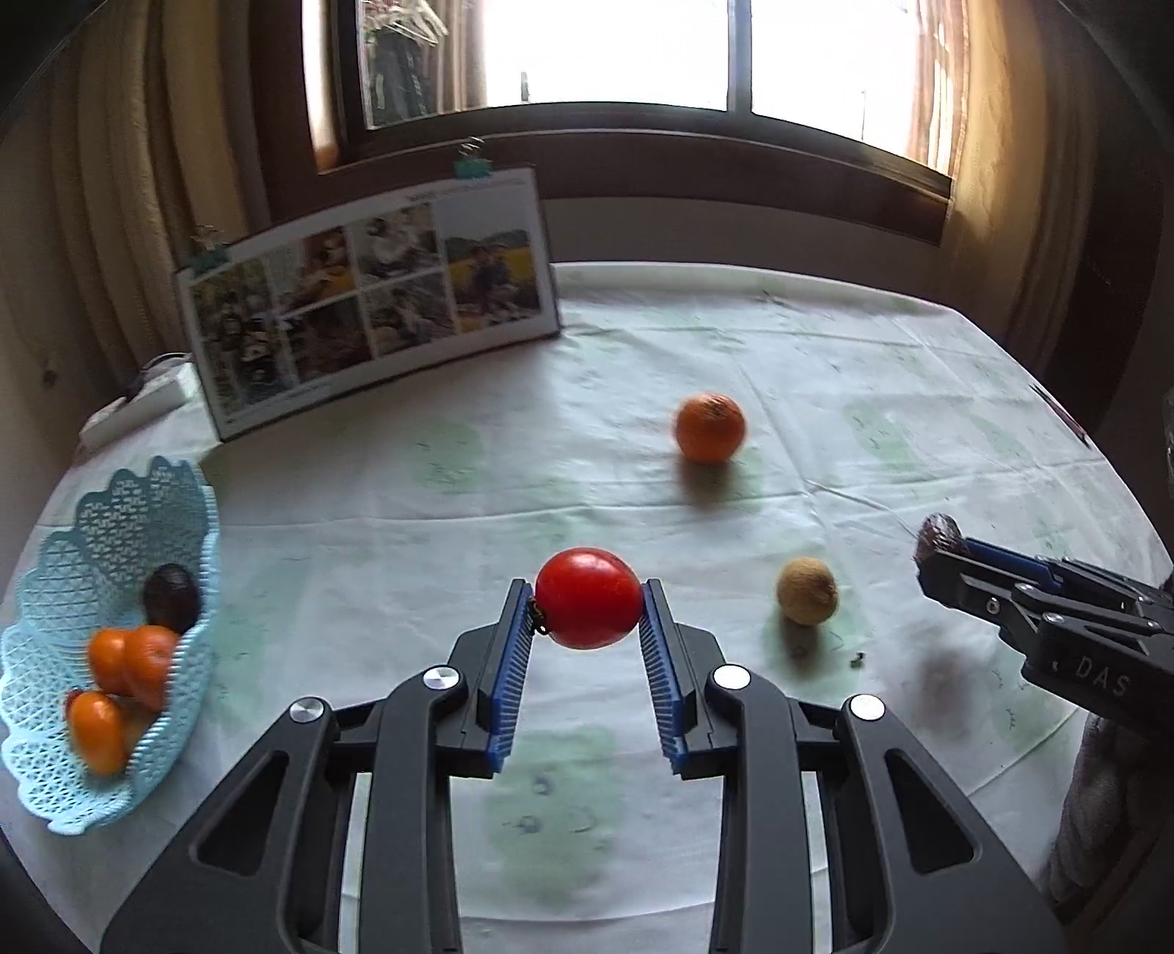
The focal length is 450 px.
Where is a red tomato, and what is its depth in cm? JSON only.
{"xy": [588, 597], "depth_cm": 10.5}
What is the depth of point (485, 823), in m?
0.114
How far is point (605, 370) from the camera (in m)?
0.306
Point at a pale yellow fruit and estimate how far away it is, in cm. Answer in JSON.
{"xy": [808, 597], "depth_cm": 15.3}
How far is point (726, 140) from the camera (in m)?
0.532
